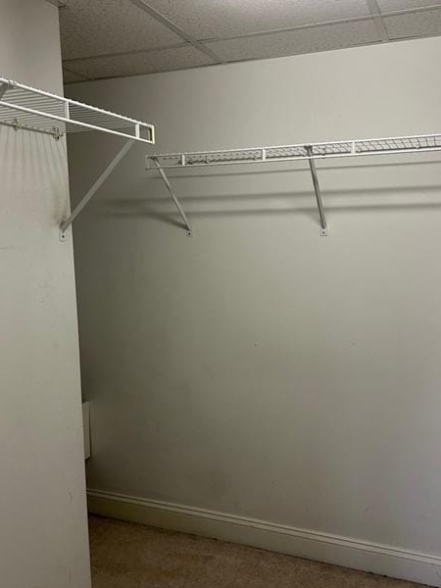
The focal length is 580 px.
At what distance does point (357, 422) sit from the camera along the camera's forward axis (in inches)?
101

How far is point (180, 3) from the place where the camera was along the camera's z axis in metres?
1.89

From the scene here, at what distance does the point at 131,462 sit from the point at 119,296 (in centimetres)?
89

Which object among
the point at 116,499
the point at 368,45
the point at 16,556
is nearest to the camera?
the point at 16,556

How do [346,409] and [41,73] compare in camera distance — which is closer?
[41,73]

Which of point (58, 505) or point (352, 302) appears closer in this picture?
point (58, 505)

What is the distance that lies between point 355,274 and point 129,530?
69.0 inches

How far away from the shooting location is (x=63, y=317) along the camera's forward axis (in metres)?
1.95

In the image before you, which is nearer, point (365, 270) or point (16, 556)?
point (16, 556)

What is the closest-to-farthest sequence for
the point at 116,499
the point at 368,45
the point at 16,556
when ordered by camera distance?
the point at 16,556, the point at 368,45, the point at 116,499

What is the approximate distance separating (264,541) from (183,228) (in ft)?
5.15

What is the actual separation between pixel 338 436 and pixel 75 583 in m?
1.26

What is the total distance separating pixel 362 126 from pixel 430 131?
272 millimetres

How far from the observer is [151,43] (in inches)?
90.6

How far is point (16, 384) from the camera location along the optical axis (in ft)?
5.78

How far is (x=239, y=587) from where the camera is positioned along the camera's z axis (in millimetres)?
2501

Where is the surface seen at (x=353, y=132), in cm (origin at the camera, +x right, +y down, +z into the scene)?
(56, -68, 248)

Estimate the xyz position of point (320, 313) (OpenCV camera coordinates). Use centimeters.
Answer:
(45, 9, 259)

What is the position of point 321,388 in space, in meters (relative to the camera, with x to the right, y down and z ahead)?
(0.46, 0.43, 2.62)

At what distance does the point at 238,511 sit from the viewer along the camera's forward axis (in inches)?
112

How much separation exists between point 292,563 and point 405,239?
1.57 metres

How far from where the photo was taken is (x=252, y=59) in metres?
2.57

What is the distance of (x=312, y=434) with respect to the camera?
8.75ft
